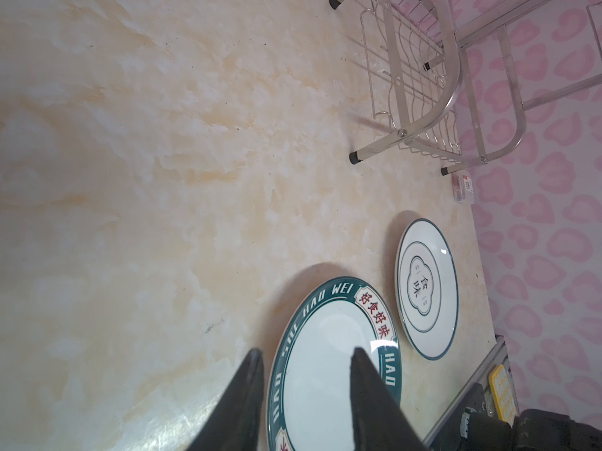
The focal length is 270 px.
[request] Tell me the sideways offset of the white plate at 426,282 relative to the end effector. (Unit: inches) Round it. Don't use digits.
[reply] Right eight inches
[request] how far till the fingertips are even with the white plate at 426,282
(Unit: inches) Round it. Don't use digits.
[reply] Twelve inches
